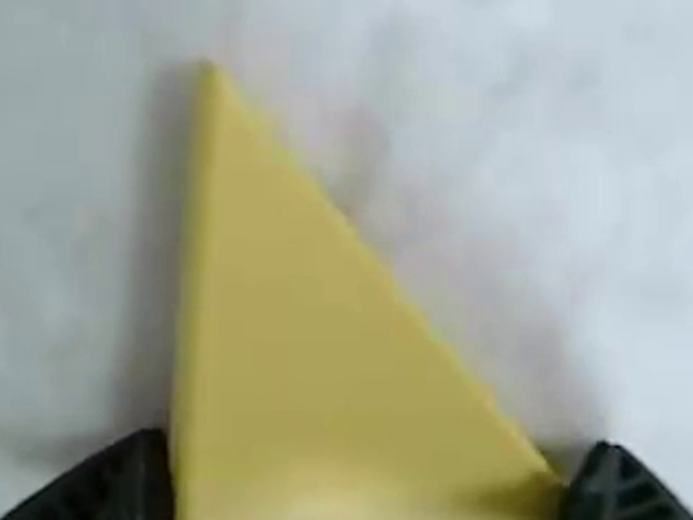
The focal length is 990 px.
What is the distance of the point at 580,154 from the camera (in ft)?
0.346

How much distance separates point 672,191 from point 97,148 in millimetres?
60

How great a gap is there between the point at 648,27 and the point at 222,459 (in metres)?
0.063

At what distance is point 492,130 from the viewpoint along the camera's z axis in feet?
0.341

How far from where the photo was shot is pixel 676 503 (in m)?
0.108

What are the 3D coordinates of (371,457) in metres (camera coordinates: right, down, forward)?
(0.003, 0.023, 0.113)

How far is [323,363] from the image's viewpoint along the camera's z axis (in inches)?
4.28

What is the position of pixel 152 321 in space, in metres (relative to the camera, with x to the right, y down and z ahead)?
(-0.022, 0.007, 0.110)

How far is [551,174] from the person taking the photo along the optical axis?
0.348 ft

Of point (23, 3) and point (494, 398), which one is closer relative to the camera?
point (23, 3)

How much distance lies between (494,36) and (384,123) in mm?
13

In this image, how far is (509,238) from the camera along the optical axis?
109 millimetres

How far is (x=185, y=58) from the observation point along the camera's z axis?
0.099 meters

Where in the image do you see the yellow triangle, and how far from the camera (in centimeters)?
[286, 365], 10.8 centimeters

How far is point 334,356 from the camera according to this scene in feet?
0.356
